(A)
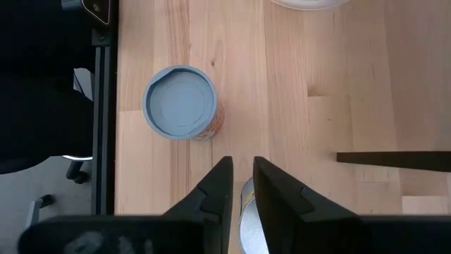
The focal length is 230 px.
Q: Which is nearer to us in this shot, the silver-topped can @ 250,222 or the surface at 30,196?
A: The silver-topped can @ 250,222
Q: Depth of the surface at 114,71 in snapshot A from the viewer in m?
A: ~0.295 meters
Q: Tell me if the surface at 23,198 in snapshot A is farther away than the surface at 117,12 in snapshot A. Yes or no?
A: Yes
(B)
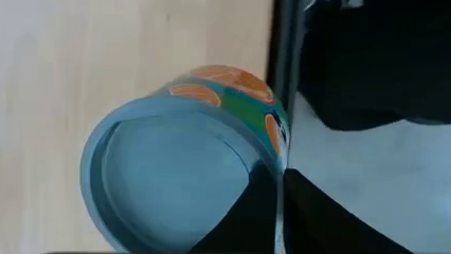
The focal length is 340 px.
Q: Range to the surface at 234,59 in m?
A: ~0.262 meters
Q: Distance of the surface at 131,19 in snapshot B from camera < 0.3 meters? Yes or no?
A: Yes
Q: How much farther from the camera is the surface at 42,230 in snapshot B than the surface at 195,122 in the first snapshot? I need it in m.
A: 0.056 meters
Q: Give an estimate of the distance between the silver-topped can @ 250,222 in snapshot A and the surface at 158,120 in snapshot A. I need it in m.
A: ~0.110 meters
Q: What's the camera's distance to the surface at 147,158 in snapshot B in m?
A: ~0.118 meters
